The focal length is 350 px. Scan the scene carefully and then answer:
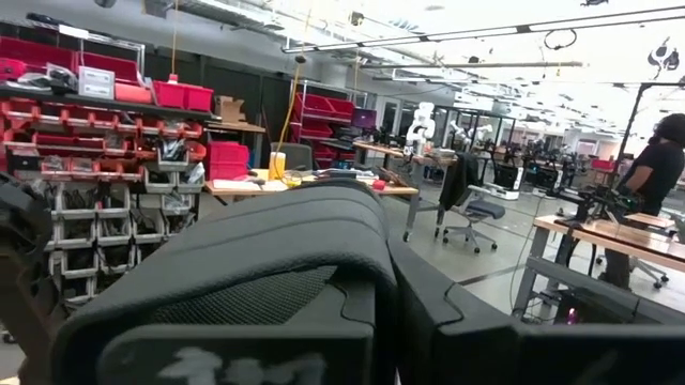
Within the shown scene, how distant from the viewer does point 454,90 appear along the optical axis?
547.4cm

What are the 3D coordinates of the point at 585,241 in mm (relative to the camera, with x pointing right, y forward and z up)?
(1540, 2198, -296)

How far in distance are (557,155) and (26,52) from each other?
6.226 m

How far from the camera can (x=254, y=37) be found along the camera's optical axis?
5.074m

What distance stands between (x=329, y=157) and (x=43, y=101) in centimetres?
377.4

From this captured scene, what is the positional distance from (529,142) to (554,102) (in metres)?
0.657

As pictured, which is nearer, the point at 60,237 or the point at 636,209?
the point at 60,237

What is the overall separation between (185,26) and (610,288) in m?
5.225

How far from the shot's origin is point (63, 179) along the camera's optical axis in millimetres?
1676

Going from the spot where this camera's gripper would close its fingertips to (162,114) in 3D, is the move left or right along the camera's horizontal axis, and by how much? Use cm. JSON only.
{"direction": "left", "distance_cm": 98.6}

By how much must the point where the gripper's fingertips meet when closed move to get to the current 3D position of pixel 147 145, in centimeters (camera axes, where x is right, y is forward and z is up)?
(-107.6, 176.0, 28.2)

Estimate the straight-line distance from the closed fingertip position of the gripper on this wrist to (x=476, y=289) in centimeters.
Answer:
327.4

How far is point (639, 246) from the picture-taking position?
1.993 meters

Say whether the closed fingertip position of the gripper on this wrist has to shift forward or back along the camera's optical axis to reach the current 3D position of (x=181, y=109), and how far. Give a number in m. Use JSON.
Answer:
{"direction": "forward", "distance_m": 1.792}

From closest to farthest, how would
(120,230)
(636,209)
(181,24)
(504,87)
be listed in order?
(120,230) → (636,209) → (181,24) → (504,87)

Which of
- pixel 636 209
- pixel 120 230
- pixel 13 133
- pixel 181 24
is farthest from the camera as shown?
pixel 181 24

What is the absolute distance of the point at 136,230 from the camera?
74.53 inches

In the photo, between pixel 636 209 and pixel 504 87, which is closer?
pixel 636 209

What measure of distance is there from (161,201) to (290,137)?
3.414 m

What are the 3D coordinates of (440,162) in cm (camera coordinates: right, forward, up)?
(108.0, 390.6, 36.8)

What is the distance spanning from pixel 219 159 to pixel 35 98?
3.093 feet

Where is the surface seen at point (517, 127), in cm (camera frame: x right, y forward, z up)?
(261.8, 523.3, 101.3)

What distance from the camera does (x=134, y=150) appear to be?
183.3cm

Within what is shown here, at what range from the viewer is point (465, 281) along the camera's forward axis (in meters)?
3.157

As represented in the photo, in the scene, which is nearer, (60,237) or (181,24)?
(60,237)

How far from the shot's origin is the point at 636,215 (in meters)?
2.404

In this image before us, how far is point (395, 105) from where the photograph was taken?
5.407 meters
